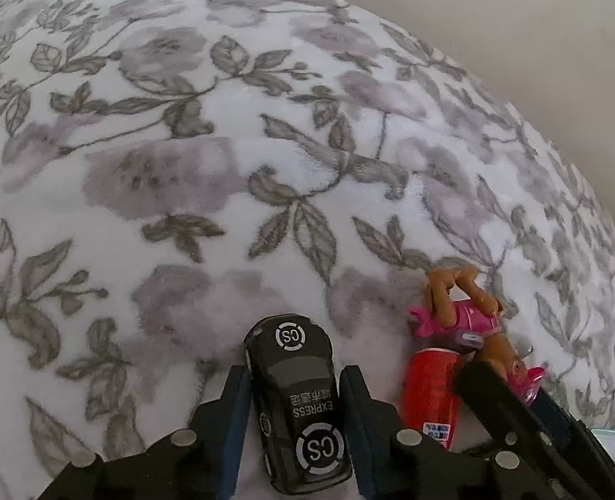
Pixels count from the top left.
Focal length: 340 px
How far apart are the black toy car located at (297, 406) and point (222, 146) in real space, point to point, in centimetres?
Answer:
Approx. 11.7cm.
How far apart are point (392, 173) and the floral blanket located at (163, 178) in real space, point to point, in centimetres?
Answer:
Approx. 11.9cm.
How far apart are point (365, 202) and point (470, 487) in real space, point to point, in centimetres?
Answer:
Approx. 13.9cm.
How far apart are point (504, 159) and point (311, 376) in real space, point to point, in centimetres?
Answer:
Approx. 23.9cm.
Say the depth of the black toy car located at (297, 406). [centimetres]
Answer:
Approx. 10.2cm.
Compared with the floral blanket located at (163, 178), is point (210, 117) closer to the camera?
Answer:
No.
